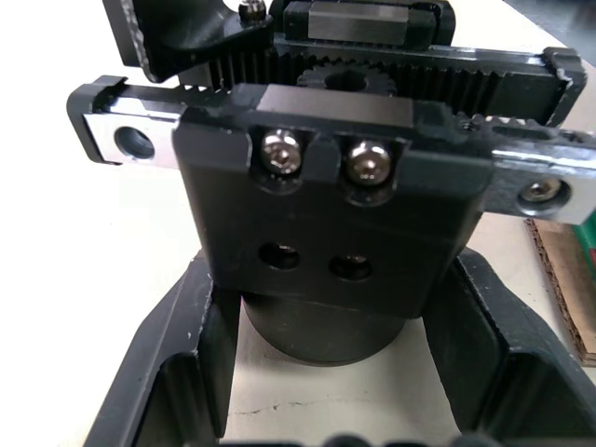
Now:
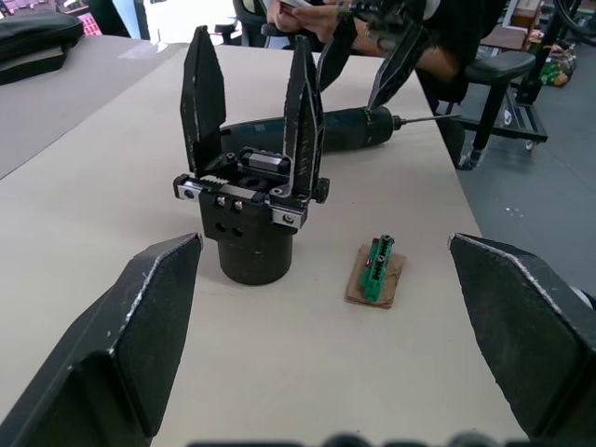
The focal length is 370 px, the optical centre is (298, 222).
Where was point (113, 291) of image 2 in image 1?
on the gripper
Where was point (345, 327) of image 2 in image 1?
out of view
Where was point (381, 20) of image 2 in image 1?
out of view
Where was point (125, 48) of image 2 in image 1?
out of view
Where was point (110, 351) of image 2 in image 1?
on the gripper
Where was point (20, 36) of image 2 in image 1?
out of view
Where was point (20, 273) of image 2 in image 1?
out of view
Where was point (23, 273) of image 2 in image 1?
out of view
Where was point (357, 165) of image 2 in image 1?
hidden
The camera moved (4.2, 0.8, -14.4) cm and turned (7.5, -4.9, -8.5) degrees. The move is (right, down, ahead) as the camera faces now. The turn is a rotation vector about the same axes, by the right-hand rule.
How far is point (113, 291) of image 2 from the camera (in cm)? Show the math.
Same point in image 1: it moves with the camera, so can't triangulate
Estimated depth ≈ 6.6 cm
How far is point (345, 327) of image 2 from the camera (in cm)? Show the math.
Same point in image 1: out of view, so can't triangulate
Estimated depth ≈ 20.5 cm
